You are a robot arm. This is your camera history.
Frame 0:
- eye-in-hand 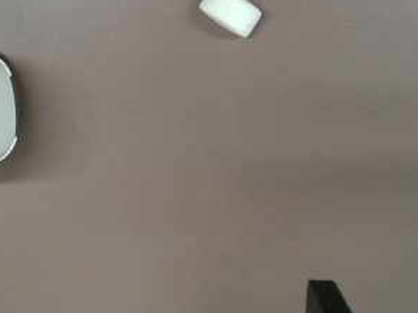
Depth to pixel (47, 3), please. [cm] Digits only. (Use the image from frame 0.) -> 60.0
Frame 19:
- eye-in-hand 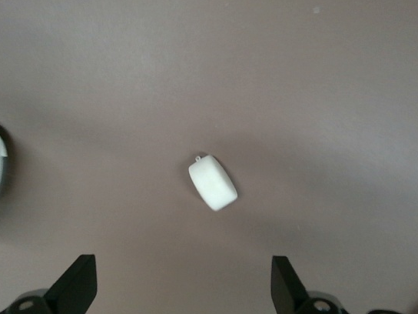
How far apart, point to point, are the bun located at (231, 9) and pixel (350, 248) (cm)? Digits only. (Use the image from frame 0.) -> 31.7
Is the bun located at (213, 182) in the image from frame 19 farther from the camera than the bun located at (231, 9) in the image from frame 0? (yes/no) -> No
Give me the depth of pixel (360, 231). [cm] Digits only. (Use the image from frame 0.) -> 66.9
